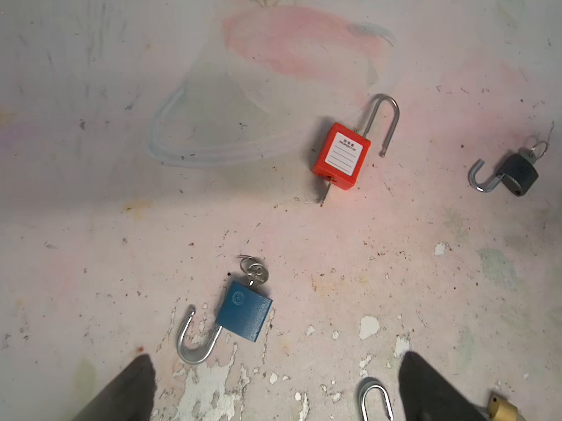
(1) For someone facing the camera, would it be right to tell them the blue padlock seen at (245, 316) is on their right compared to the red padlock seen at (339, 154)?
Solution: yes
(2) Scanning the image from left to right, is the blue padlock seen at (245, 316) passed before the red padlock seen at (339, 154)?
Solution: yes
